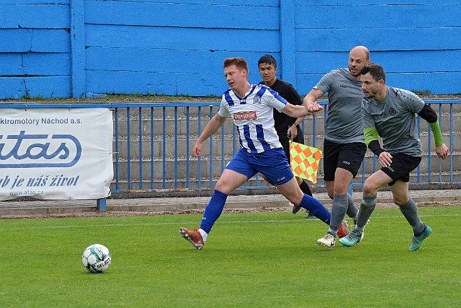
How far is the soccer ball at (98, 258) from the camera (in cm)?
1403.9
